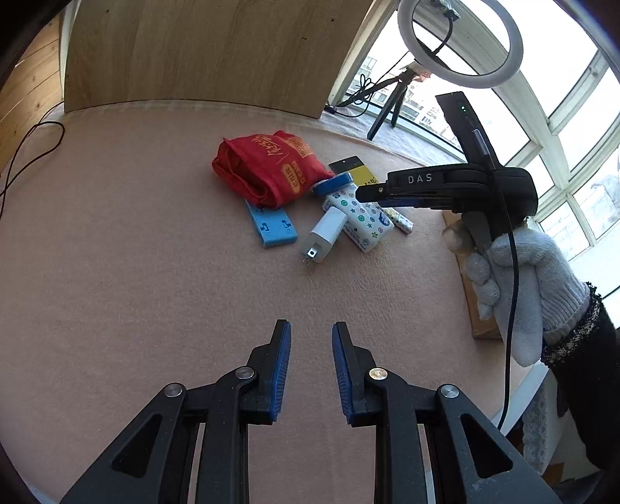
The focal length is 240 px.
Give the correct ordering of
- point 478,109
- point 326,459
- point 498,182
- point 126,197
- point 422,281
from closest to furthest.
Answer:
point 498,182 < point 326,459 < point 126,197 < point 422,281 < point 478,109

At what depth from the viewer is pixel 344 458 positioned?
0.153 metres

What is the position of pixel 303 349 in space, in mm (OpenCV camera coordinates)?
(-7, 71, 192)

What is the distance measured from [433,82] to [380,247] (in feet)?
2.007

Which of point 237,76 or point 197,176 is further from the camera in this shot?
point 237,76

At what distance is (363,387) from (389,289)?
0.198m

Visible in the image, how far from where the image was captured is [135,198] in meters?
0.195

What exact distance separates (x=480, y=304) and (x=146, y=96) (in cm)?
57.3

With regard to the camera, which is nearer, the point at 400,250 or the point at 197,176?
the point at 197,176

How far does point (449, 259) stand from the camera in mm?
338

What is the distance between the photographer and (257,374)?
7.9cm

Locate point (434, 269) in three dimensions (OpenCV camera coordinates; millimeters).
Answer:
(177, 7, 310)

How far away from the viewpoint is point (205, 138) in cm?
27.2

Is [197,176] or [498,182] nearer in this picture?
[498,182]

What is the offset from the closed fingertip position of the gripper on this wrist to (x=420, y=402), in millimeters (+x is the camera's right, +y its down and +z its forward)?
(38, 13, -64)

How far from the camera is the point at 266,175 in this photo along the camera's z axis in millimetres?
224

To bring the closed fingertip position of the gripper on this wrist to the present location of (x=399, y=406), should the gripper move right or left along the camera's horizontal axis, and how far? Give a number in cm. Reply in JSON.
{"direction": "right", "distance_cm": 2.8}

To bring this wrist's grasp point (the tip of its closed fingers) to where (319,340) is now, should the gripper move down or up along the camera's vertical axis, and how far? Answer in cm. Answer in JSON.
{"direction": "down", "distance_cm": 3.2}

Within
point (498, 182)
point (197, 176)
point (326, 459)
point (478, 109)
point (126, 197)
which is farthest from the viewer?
point (478, 109)

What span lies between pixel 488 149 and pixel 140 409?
1.089ft

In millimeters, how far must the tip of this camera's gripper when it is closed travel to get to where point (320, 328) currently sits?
80

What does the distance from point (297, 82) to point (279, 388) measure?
454mm

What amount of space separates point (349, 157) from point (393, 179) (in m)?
0.180

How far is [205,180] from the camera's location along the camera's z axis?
23.9 cm

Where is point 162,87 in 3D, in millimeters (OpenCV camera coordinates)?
(-261, -311, 269)

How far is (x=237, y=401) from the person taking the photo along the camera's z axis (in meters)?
0.065

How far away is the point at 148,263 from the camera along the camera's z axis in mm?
174
